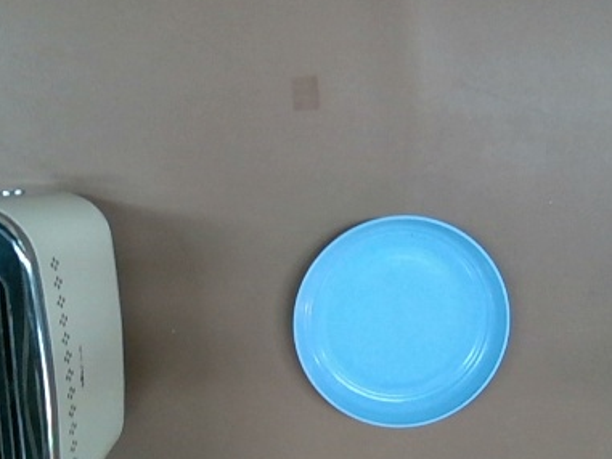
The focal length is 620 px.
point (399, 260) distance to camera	22 inches.
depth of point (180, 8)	22 inches.
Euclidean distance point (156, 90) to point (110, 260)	6 inches.
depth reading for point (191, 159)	22 inches.
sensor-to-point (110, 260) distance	21 inches.
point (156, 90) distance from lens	22 inches.
